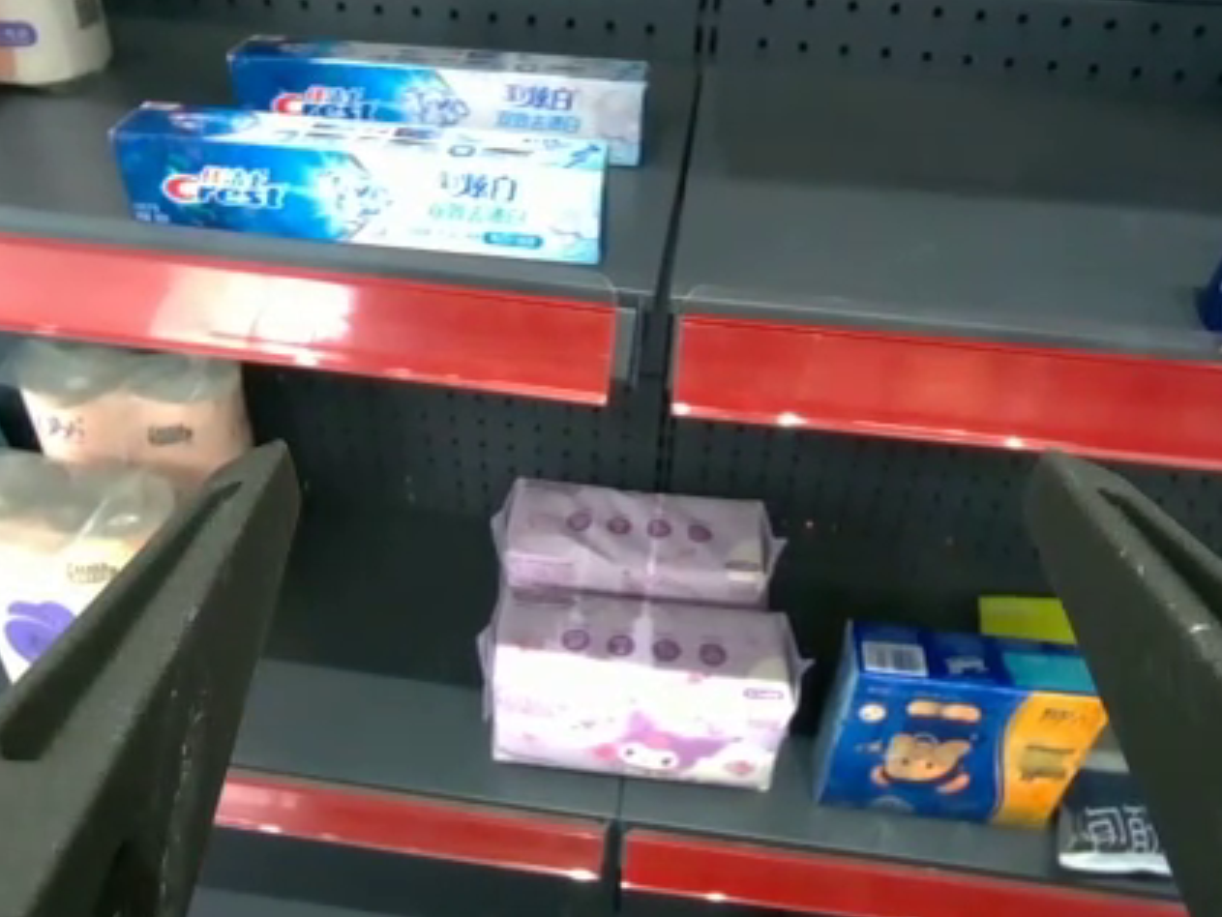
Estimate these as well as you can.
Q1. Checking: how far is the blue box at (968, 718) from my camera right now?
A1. It's about 58.7 centimeters away.

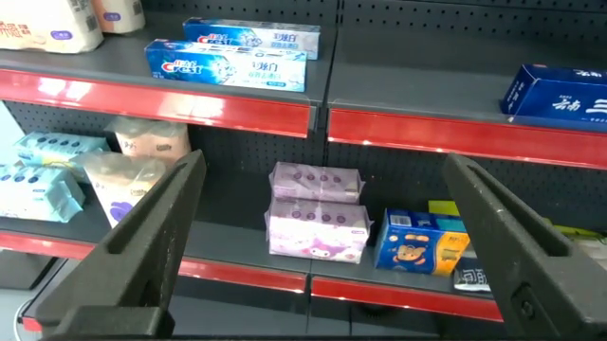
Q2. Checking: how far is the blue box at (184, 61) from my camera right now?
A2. It's about 37.7 centimeters away.

